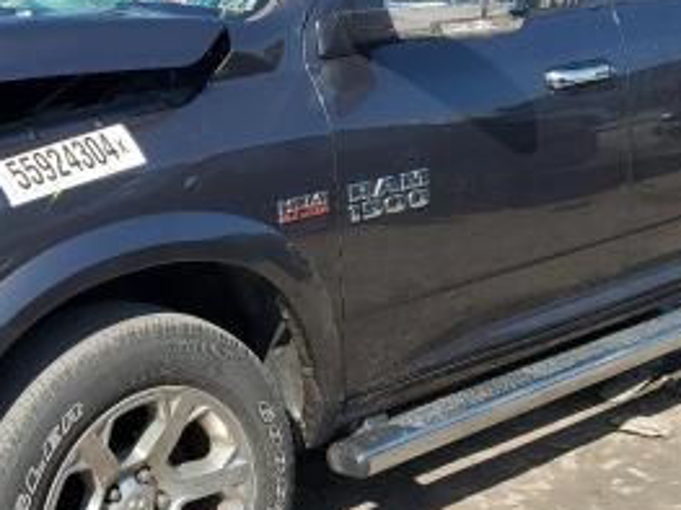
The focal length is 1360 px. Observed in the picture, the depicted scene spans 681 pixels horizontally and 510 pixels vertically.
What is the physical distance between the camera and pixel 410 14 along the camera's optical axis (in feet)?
10.7

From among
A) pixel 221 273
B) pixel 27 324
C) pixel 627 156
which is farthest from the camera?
pixel 627 156

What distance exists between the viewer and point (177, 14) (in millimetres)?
3101

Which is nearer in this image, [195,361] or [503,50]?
[195,361]

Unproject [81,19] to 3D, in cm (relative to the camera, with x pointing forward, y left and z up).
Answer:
(289, 56, 51)

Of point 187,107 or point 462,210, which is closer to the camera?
point 187,107

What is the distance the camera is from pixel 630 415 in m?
4.81

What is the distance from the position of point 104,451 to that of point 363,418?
2.87 ft

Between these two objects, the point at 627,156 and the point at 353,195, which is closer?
the point at 353,195

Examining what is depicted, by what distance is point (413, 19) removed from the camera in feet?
10.7

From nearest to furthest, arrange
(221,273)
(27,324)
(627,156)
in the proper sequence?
(27,324) → (221,273) → (627,156)

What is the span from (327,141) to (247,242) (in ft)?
1.12

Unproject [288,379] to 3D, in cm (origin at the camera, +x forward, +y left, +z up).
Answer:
(339, 13, -31)

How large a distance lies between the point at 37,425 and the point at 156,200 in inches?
21.3

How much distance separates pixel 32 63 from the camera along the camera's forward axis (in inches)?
107

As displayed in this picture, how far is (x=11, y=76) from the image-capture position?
8.79 feet

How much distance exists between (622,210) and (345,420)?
1139 mm

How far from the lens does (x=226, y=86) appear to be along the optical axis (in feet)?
10.1

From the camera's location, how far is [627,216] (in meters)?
4.08

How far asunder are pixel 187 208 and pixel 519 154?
1099 mm

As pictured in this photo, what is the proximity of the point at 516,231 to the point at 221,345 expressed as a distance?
1.04m

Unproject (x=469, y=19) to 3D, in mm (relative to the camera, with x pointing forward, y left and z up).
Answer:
(3218, -303, 556)

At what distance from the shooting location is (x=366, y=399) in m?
3.50
